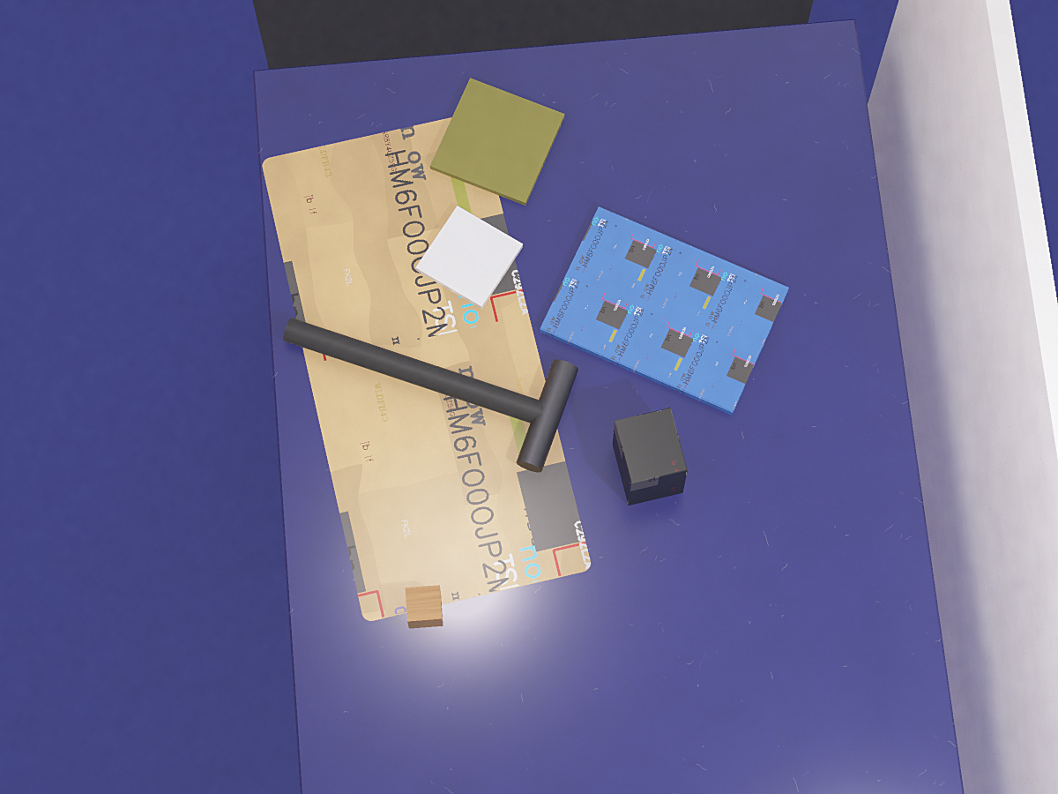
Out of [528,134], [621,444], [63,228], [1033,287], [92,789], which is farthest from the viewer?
[63,228]

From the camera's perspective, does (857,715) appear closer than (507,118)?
Yes

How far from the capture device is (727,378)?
8.473 feet

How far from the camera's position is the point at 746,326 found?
2.598m

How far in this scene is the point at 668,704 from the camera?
2499 mm

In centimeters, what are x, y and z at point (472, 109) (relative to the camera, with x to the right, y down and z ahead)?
(-5.8, -29.3, 267.0)

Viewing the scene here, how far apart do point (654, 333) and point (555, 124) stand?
244mm

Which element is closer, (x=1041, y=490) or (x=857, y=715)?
(x=1041, y=490)

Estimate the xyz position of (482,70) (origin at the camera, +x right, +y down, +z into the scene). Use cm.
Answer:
(-4.8, -33.6, 269.2)

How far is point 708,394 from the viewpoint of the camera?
2578 mm

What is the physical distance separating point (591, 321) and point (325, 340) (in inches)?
10.38

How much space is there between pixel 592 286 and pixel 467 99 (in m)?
0.239

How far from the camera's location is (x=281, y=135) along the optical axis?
2672 mm

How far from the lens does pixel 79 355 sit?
3.485 m

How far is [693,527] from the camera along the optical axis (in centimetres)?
255.0

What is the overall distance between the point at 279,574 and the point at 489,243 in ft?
2.973

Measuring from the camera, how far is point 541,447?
8.358ft
